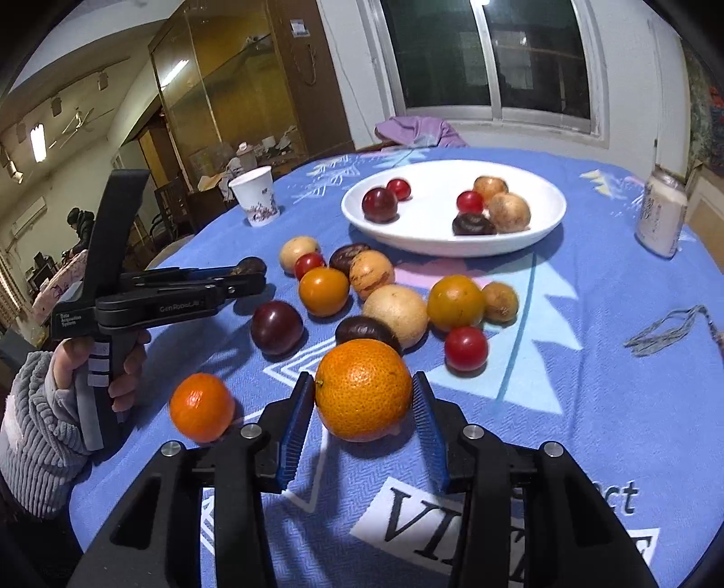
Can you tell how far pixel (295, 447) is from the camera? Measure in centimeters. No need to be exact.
roughly 8 centimetres

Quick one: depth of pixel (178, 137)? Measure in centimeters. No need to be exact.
roughly 140 centimetres

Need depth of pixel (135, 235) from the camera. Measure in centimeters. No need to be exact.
roughly 302 centimetres

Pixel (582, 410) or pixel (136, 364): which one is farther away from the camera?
pixel (136, 364)

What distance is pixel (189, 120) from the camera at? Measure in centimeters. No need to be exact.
roughly 129 centimetres

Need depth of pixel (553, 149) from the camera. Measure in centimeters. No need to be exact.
roughly 92 centimetres

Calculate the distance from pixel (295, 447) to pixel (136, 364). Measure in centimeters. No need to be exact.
roughly 16 centimetres

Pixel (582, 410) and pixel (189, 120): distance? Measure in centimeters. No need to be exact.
roughly 221 centimetres

